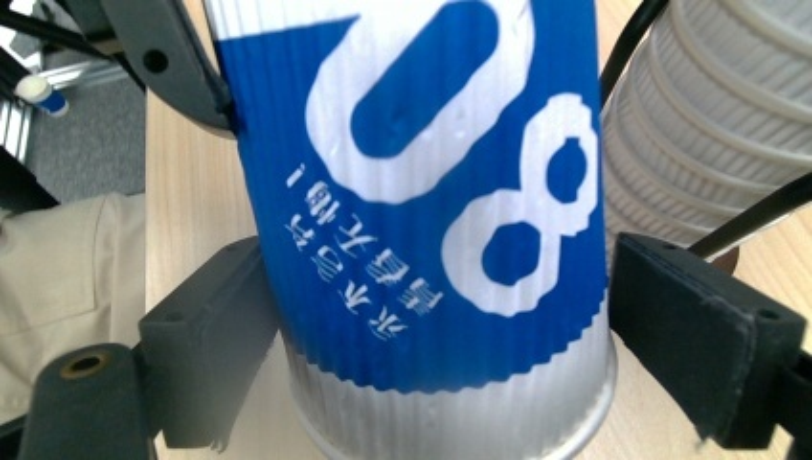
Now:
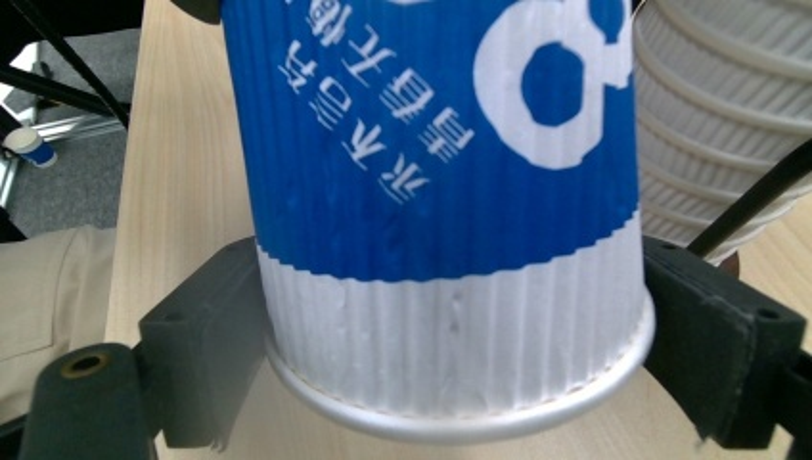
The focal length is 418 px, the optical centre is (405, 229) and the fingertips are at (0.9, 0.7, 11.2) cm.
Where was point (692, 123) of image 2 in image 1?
[697, 145]
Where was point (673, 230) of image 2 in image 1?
[673, 233]
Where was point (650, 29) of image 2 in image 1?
[664, 47]
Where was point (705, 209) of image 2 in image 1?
[704, 219]
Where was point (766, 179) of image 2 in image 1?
[768, 200]
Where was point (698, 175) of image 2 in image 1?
[699, 190]
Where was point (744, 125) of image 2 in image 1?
[744, 154]
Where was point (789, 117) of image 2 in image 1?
[789, 151]
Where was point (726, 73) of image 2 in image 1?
[732, 106]
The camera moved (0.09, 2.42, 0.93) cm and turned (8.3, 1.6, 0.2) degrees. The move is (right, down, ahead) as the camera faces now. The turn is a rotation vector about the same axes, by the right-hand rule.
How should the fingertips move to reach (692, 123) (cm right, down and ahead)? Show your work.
Match in image 1: (697, 145)
Lens distortion: small
Corrected for the turn = (697, 145) rotated by (-8.3, -1.6, -0.2) degrees = (675, 207)
Disparity in y = 207 - 123 = 84 px
Pixels from centre = 207 - 229 = -22 px
Depth = (focal length × move down - pixels from centre × move ahead) / disparity = (418 × 2.42 - (-22) × 0.93) / 84 = (1011.56 - (-20.46)) / 84 = 1032.02 / 84 = 12.3 cm
Right of the camera = (x - centre x) × depth / focal length = (692 - 405) × 12.3 / 418 = 8.4 cm
Down from the camera = (y - centre y) × depth / focal length = (123 - 229) × 12.3 / 418 = -3.1 cm
From the fingertips = (right, down, depth) - fingertips = (8.4, -3.1, 12.3) - (0.9, 0.7, 11.2) = (7.5, -3.8, 1.1) cm
Would the fingertips close on that exact spot? no
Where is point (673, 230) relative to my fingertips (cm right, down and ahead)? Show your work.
Match in image 1: (673, 233)
Lens distortion: small
Corrected for the turn = (673, 233) rotated by (-8.3, -1.6, -0.2) degrees = (660, 293)
Disparity in y = 293 - 230 = 63 px
Pixels from centre = 293 - 229 = 64 px
Depth = (focal length × move down - pixels from centre × move ahead) / disparity = (418 × 2.42 - 64 × 0.93) / 63 = (1011.56 - 59.52) / 63 = 952.04 / 63 = 15.1 cm
Right of the camera = (x - centre x) × depth / focal length = (673 - 405) × 15.1 / 418 = 9.7 cm
Down from the camera = (y - centre y) × depth / focal length = (230 - 229) × 15.1 / 418 = 0.0 cm
From the fingertips = (right, down, depth) - fingertips = (9.7, 0.0, 15.1) - (0.9, 0.7, 11.2) = (8.8, -0.7, 3.9) cm
Would the fingertips close on that exact spot? no
